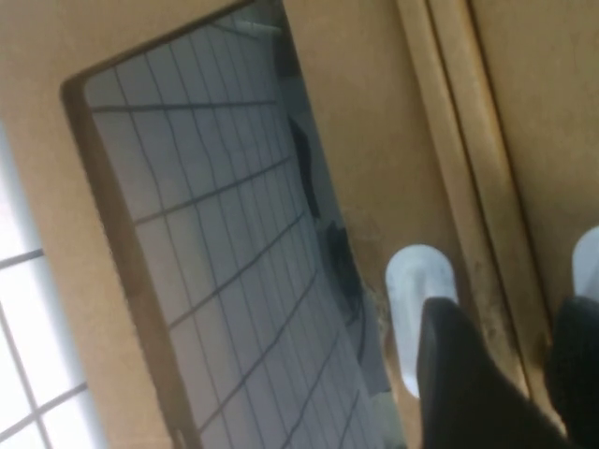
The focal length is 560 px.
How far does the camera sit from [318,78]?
0.140m

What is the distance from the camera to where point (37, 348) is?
190 mm

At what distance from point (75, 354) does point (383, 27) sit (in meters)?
0.151

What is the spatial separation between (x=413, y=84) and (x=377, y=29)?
0.60 inches

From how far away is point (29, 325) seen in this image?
7.48 inches

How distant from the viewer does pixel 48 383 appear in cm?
19.1

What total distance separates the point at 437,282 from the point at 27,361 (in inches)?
5.31

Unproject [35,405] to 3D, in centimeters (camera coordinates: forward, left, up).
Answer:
(18.6, 8.4, -5.7)

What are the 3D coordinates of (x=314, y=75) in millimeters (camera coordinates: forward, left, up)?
(140, -5, 39)

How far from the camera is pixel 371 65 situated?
0.134m

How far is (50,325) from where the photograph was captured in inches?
7.70

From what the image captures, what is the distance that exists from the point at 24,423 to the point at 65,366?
0.022 metres

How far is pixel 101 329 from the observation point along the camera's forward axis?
18.4cm

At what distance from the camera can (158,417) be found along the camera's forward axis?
0.602 ft

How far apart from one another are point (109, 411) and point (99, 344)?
0.024 metres

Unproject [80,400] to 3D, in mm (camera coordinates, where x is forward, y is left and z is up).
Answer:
(199, 74, -59)

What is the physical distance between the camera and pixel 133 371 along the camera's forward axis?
0.183 meters
